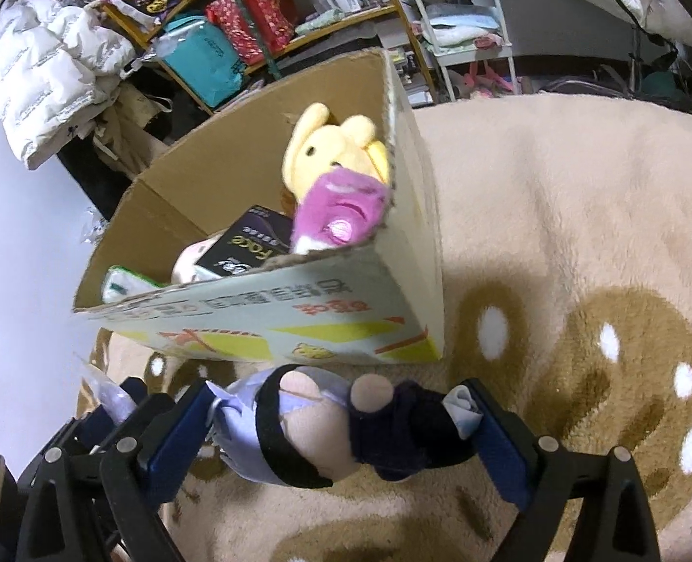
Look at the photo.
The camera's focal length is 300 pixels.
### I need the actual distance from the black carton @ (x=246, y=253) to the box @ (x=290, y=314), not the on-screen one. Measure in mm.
83 millimeters

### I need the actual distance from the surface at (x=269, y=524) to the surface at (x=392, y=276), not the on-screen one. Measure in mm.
188 millimeters

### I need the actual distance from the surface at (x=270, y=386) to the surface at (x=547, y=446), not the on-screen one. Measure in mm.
90 millimeters

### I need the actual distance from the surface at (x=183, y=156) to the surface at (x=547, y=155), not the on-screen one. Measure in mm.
294 millimeters

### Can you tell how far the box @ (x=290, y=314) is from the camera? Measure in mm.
105 millimeters

